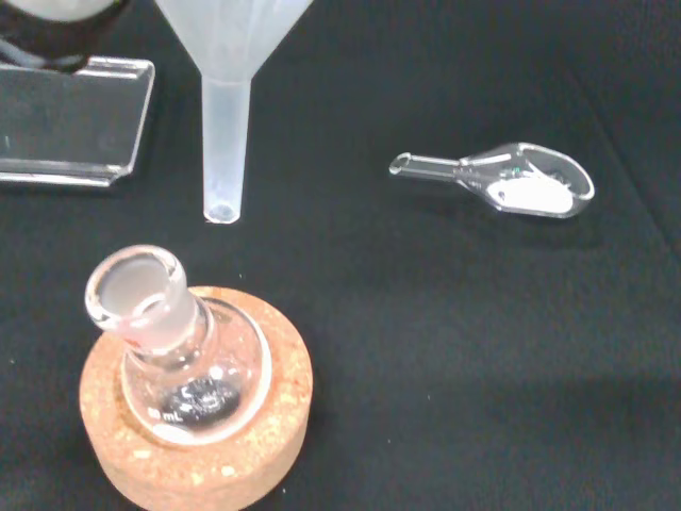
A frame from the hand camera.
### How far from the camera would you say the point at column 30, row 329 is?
Close to 25.6 cm.

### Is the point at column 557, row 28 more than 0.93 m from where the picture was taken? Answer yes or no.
no

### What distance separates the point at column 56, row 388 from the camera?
24.2 cm, roughly.

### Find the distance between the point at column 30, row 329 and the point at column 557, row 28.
They're about 40.4 cm apart.

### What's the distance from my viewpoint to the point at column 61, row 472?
About 22.2 cm from the camera.

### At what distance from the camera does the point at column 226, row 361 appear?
It's 20.2 cm away.

